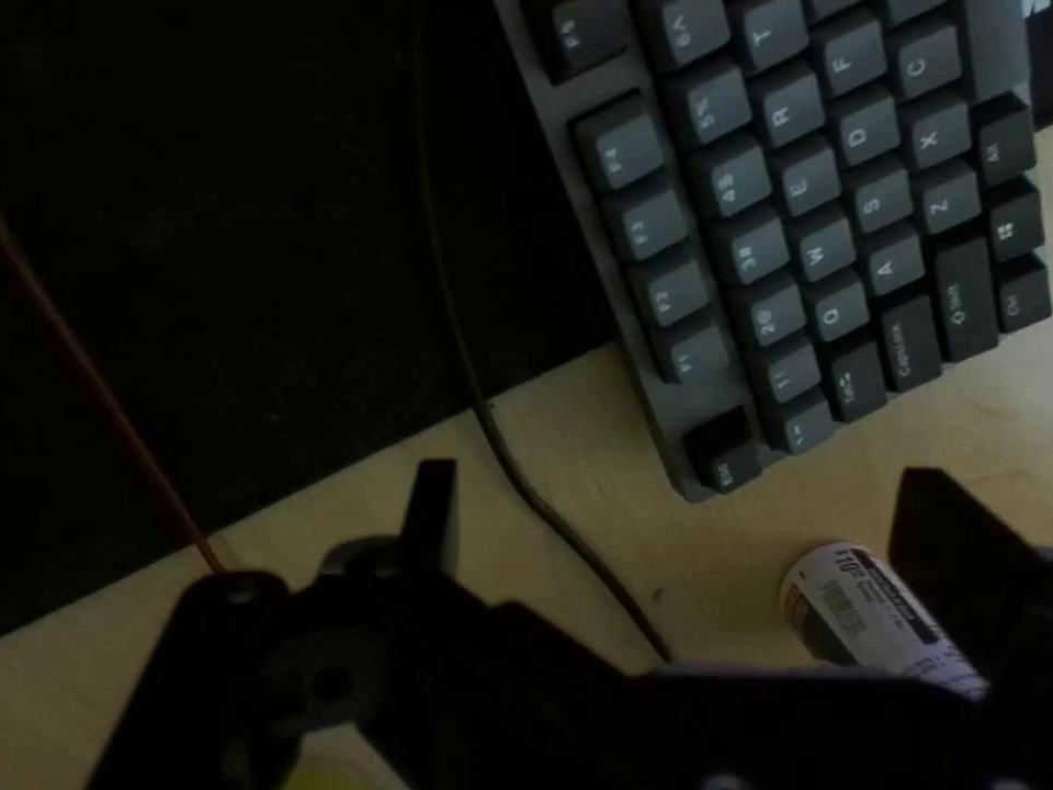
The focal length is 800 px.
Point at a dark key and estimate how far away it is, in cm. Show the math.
Location: (726, 168)
Endpoints: (692, 193), (763, 161)
Apparent size = √((763 - 692)² + (193 - 161)²) = 78 px
Actual size ≈ 1.8 cm
Distance = focal length × actual size / apparent size = 800 × 1.8 / 78 = 18.5 cm
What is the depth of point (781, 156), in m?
0.199
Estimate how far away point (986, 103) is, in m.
0.212
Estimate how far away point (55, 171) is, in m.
0.196
